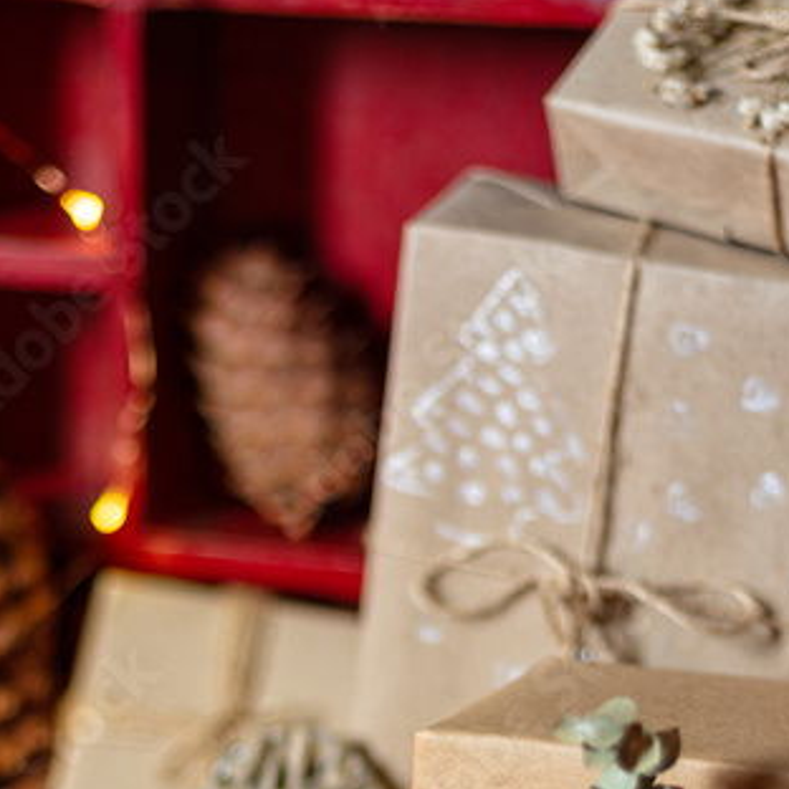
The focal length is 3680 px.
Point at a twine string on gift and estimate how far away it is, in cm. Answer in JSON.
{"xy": [587, 580], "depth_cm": 96.8}
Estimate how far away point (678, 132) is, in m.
0.928
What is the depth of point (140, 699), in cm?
110.2
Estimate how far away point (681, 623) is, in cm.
96.1
